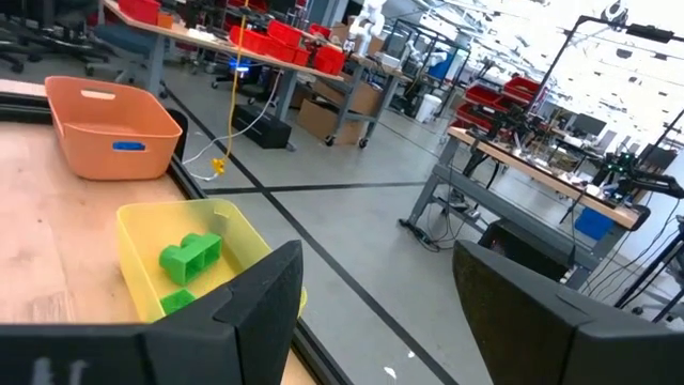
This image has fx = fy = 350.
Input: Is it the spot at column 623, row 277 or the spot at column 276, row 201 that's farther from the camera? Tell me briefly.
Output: It would be the spot at column 623, row 277.
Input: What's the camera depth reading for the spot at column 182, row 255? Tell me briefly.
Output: 0.36 m, roughly.
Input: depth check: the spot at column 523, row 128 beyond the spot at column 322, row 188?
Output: No.
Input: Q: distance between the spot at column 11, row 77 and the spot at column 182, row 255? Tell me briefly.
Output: I get 3.28 m.
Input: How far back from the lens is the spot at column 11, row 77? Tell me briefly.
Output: About 2.53 m.
